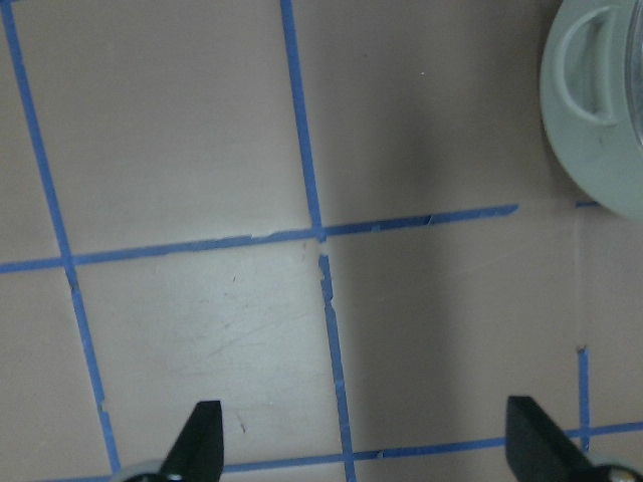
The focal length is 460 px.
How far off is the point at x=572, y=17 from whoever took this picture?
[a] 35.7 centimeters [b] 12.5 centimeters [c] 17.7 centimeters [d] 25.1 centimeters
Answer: [a]
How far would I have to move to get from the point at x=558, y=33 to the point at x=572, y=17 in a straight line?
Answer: 1.4 centimeters
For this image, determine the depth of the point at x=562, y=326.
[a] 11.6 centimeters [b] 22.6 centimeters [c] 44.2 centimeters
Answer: [c]
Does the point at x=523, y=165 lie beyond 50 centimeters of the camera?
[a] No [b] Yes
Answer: [a]
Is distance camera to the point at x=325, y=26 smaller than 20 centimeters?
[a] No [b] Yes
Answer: [a]
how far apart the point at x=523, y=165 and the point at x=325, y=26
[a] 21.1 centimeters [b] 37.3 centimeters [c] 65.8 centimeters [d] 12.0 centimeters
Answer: [a]
